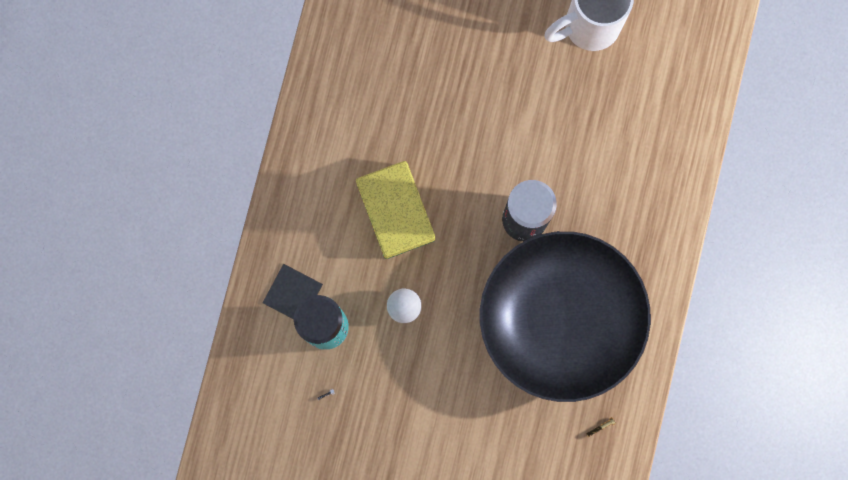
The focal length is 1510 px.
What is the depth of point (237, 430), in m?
1.745
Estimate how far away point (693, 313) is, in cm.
264.7
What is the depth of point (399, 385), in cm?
175.1
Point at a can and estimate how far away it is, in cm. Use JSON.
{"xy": [321, 322], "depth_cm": 162.5}
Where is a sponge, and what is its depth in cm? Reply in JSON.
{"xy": [395, 209], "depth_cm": 174.4}
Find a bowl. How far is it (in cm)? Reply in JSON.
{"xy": [565, 316], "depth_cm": 175.6}
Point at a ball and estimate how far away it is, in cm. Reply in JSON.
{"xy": [404, 305], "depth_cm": 172.2}
